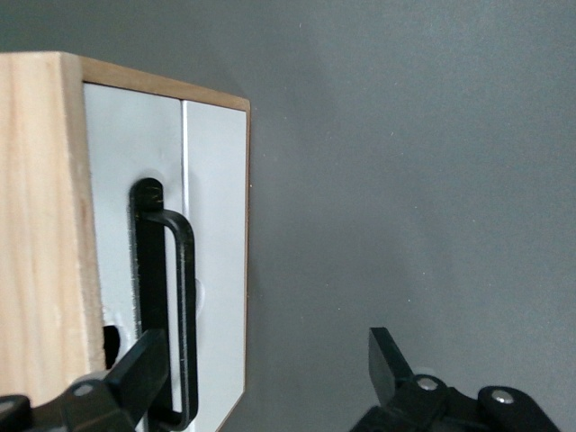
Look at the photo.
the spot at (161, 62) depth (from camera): 382 mm
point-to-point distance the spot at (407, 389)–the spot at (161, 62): 399 mm
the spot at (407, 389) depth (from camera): 104 mm
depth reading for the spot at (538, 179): 290 mm
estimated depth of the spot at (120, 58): 399 mm
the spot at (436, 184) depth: 317 mm
